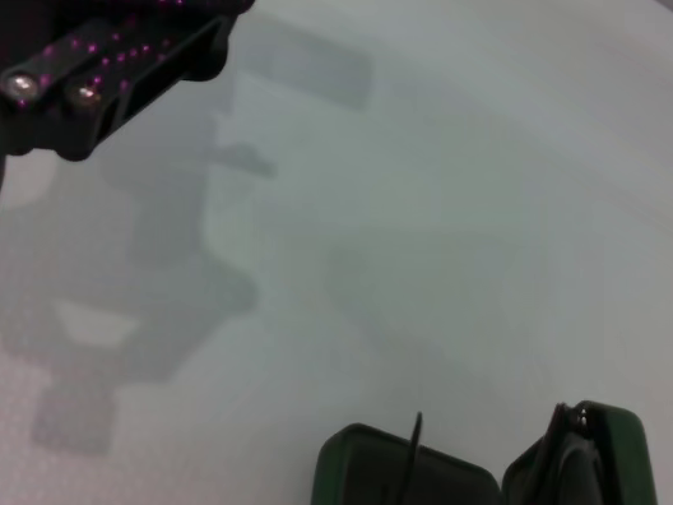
Q1. Find the depth of the spot at [339, 343].
A1. 32.9 cm

Q2. What is the direct line distance between the spot at [404, 24] and the spot at [448, 28]?
A2. 3.6 cm

Q3. What's the 3D distance the spot at [111, 296] to the spot at [339, 343]?
A3. 9.5 cm

Q4. What's the depth of the spot at [653, 26] in this frame?
A4. 64.1 cm

